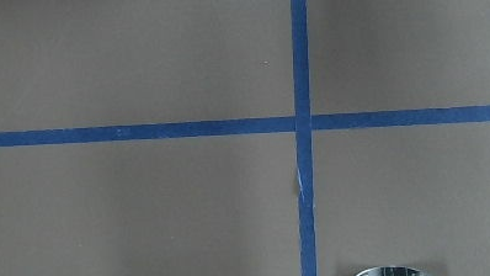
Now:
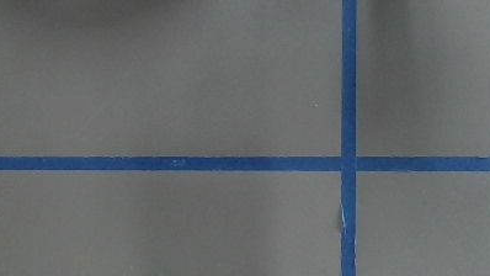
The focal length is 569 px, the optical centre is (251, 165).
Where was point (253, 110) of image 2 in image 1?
[198, 71]
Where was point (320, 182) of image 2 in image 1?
[274, 145]
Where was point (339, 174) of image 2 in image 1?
[293, 134]
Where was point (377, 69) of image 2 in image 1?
[329, 20]
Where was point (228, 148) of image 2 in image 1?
[175, 113]
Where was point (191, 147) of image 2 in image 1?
[135, 114]
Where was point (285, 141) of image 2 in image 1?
[234, 102]
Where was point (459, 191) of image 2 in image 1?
[421, 146]
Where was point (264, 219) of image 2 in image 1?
[216, 187]
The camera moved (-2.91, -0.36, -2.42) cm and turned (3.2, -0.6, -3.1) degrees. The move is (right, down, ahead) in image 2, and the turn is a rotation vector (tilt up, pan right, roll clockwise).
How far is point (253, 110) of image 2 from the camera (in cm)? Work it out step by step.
Same point in image 1: (198, 71)
Lens distortion: small
Corrected for the turn = (198, 71) rotated by (-3.2, 0.6, 3.1) degrees = (209, 101)
Shift in x = 209 − 253 = -44 px
Pixels from centre = 209 − 251 = -42 px
Depth = (focal length × move right − pixels from centre × move ahead) / shift = (569 × (-2.91) − (-42) × (-2.42)) / (-44) = (-1655.79 − 101.64) / (-44) = -1757.43 / (-44) = 39.9 cm
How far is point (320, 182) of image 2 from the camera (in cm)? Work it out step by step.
Same point in image 1: (274, 145)
Lens distortion: small
Corrected for the turn = (274, 145) rotated by (-3.2, 0.6, 3.1) degrees = (280, 178)
Shift in x = 280 − 320 = -40 px
Pixels from centre = 280 − 251 = 29 px
Depth = (focal length × move right − pixels from centre × move ahead) / shift = (569 × (-2.91) − 29 × (-2.42)) / (-40) = (-1655.79 − (-70.18)) / (-40) = -1585.61 / (-40) = 39.6 cm
